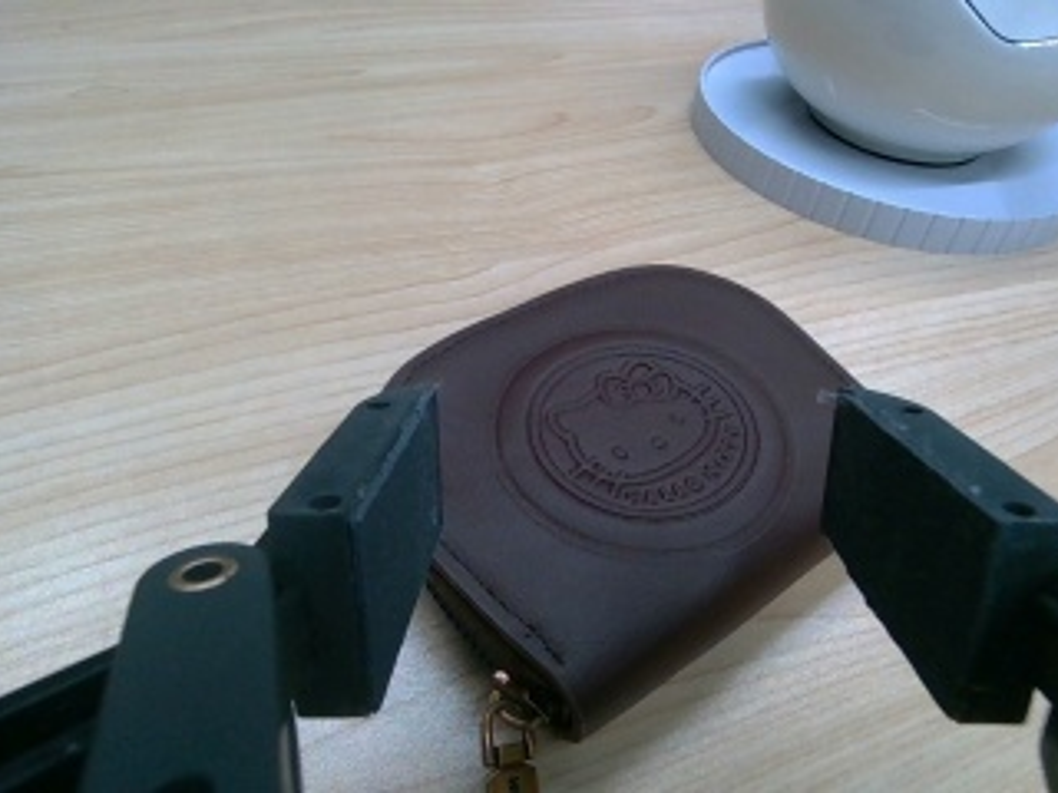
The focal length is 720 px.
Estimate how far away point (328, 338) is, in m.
0.200
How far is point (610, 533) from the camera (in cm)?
13.5
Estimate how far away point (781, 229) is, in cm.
26.2
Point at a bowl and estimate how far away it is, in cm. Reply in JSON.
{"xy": [934, 77], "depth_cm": 23.4}
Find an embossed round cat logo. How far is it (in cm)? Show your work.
Location: (639, 421)
Edges: (533, 432), (752, 432)
Size in pixels = 752 - 533 = 219 px
True size ≈ 4.6 cm
Distance = focal length * true size / size in pixels = 720 * 4.6 / 219 = 15.1 cm
